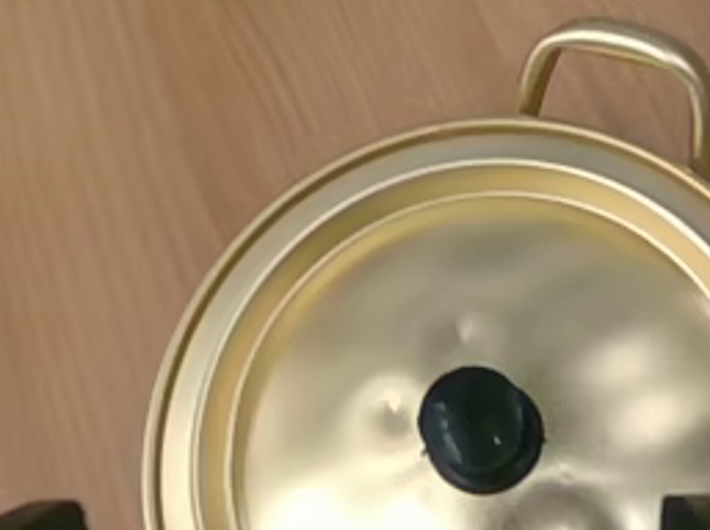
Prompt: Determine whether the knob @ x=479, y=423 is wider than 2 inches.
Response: no

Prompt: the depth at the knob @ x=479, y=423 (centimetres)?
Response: about 23.7 centimetres

